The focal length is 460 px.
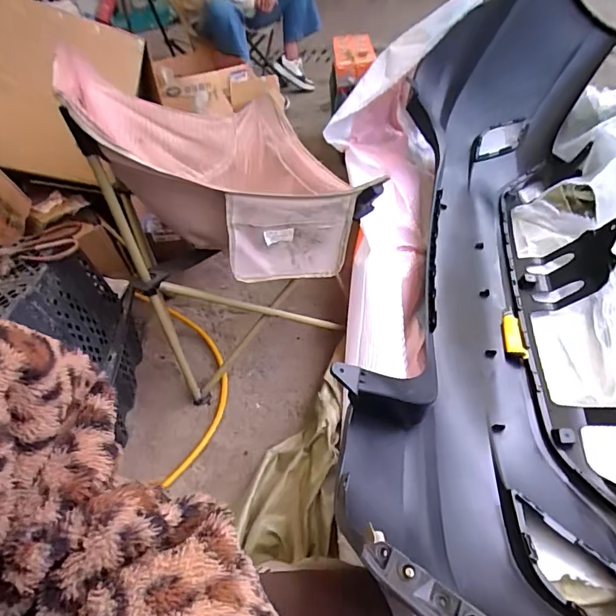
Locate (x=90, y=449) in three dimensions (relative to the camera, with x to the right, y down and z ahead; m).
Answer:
(-0.146, 0.095, 0.310)

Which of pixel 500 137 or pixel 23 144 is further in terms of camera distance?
pixel 500 137

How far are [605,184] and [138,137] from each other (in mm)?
1194

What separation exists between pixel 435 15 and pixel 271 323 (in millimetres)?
928

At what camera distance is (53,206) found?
3.801 ft

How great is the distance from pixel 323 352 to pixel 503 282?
1.664 ft

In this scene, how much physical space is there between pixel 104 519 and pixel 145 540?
27 mm

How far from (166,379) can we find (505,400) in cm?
77.8

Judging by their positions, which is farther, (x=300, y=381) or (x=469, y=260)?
(x=469, y=260)

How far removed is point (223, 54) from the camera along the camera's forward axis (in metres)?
2.16

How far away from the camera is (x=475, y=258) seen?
1313 millimetres

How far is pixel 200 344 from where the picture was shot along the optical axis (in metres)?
1.18

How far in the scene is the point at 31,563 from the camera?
0.815 ft

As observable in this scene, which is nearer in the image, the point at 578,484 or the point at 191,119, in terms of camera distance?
the point at 578,484

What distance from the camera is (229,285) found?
4.700ft

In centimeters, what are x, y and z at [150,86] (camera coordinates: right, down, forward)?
(-37.9, -53.3, 110.9)

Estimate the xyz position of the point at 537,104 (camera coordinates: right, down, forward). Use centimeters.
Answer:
(77.0, -68.4, 154.5)

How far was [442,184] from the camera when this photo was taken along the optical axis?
1.39 m

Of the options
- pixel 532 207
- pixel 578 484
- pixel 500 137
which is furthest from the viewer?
pixel 500 137

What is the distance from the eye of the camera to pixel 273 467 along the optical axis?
0.88 m

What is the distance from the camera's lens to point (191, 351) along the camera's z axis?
1151 millimetres

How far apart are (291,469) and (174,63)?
2418 mm

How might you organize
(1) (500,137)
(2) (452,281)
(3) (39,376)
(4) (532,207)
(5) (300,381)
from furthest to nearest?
(1) (500,137) → (4) (532,207) → (2) (452,281) → (5) (300,381) → (3) (39,376)
